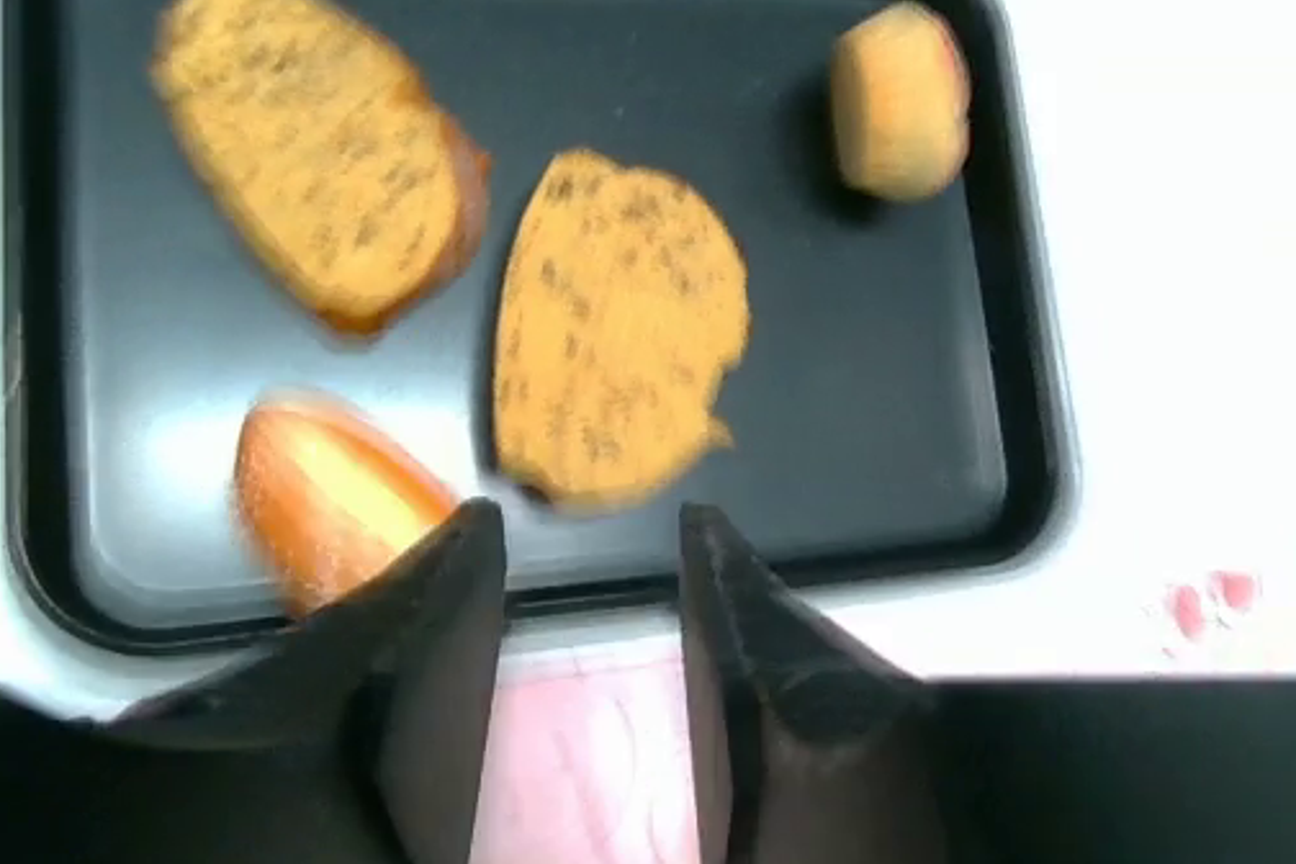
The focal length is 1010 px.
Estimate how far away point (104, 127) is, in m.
0.30
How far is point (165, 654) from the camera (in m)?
0.28
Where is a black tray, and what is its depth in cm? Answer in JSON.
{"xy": [641, 34], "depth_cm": 36.1}
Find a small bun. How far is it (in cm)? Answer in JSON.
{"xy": [898, 81], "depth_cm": 33.6}
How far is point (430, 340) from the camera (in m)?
0.32
